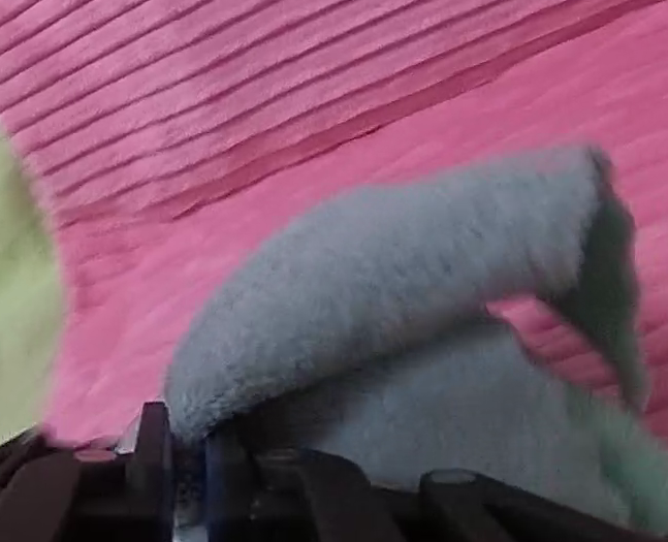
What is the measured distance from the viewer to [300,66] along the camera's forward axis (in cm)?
45.6

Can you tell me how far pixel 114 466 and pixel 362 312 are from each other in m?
0.04

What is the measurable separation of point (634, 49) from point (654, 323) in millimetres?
205

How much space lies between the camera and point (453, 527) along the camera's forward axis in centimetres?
8.0

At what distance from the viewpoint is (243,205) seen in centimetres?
49.8

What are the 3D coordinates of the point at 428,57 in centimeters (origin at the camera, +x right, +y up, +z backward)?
(5.9, 12.5, -44.3)

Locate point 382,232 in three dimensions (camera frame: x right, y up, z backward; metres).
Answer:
(0.008, 0.006, -0.121)

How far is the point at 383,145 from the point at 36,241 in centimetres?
31.0

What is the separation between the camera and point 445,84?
45.1 cm

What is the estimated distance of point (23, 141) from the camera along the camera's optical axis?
515 mm

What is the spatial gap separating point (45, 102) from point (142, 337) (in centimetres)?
18.8

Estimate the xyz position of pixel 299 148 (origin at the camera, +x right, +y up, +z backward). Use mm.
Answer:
(-21, 78, -489)

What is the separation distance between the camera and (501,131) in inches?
15.37

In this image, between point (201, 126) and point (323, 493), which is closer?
point (323, 493)

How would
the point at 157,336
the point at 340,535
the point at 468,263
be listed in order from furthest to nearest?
1. the point at 157,336
2. the point at 468,263
3. the point at 340,535

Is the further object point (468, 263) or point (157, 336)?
point (157, 336)

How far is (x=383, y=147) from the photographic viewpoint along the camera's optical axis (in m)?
0.45

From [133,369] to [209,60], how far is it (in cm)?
19.3

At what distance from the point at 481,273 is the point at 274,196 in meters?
0.37

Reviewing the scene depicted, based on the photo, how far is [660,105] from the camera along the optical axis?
1.093 ft

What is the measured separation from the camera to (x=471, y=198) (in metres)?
0.12

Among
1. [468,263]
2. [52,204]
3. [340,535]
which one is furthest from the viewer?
[52,204]

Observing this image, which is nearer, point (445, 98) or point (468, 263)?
point (468, 263)
